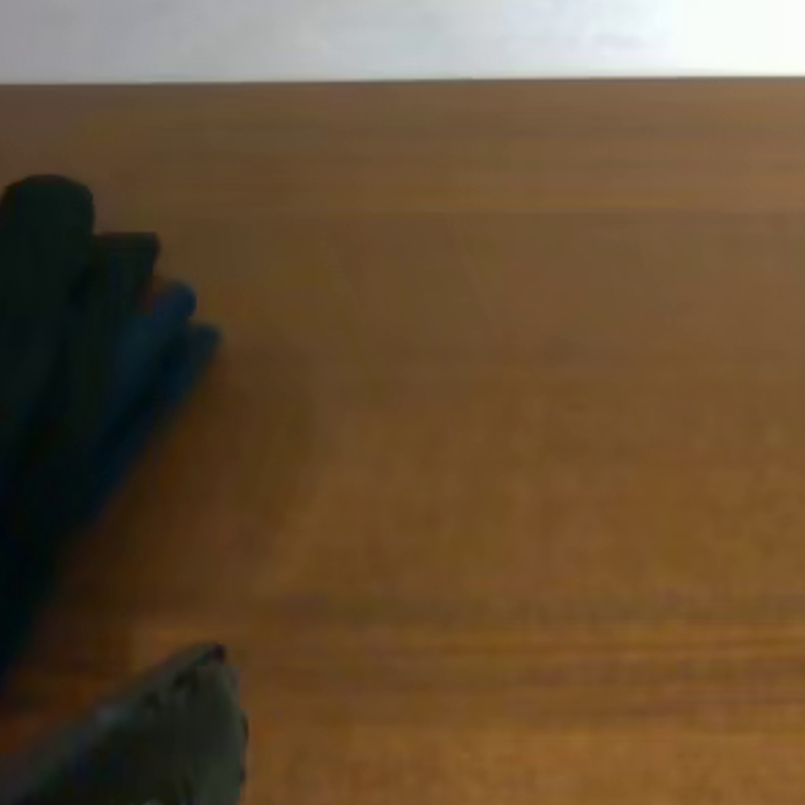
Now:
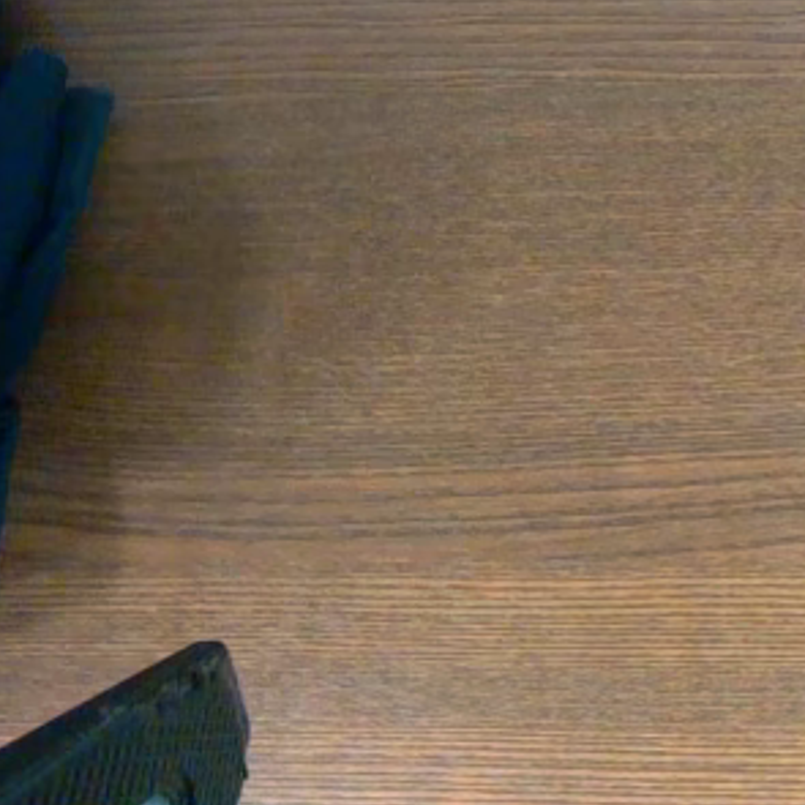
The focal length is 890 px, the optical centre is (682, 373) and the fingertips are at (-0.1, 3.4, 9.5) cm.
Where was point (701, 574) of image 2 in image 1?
[699, 731]
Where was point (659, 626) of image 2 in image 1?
[656, 781]
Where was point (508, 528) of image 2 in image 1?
[511, 682]
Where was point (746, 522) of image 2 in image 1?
[744, 683]
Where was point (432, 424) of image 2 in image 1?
[450, 590]
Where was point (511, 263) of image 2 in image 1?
[536, 467]
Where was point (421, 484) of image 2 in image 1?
[432, 641]
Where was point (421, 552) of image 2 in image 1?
[422, 703]
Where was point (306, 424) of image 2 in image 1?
[331, 586]
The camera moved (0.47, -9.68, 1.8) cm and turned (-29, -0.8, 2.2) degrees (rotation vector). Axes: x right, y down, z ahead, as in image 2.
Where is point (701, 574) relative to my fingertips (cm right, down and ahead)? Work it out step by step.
In image 1: (699, 731)
Lens distortion: small
Without the rotation = (699, 731) rotated by (29, 0.8, -2.2) degrees = (715, 261)
Shift in y = 261 - 574 = -313 px
Pixels from centre = 261 - 373 = -112 px
Depth = (focal length * move down - pixels from centre * move ahead) / shift = (890 * (-9.68) - (-112) * 1.8) / (-313) = (-8615.2 - (-201.6)) / (-313) = -8413.6 / (-313) = 26.9 cm
Right of the camera = (x - centre x) * depth / focal length = (701 - 682) * 26.9 / 890 = 0.6 cm
Down from the camera = (y - centre y) * depth / focal length = (574 - 373) * 26.9 / 890 = 6.1 cm
Offset = (right, down, depth) - fingertips = (0.6, 6.1, 26.9) - (-0.1, 3.4, 9.5) = (0.7, 2.7, 17.4) cm
Would the fingertips close on that exact spot? no
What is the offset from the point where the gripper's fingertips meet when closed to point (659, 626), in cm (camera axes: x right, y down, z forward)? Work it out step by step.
In image 1: (656, 781)
Lens distortion: small
Without the rotation = (656, 781) rotated by (29, 0.8, -2.2) degrees = (676, 305)
Shift in y = 305 - 626 = -321 px
Pixels from centre = 305 - 373 = -68 px
Depth = (focal length * move down - pixels from centre * move ahead) / shift = (890 * (-9.68) - (-68) * 1.8) / (-321) = (-8615.2 - (-122.4)) / (-321) = -8492.8 / (-321) = 26.5 cm
Right of the camera = (x - centre x) * depth / focal length = (659 - 682) * 26.5 / 890 = -0.7 cm
Down from the camera = (y - centre y) * depth / focal length = (626 - 373) * 26.5 / 890 = 7.5 cm
Offset = (right, down, depth) - fingertips = (-0.7, 7.5, 26.5) - (-0.1, 3.4, 9.5) = (-0.6, 4.1, 17.0) cm
Would the fingertips close on that exact spot? no
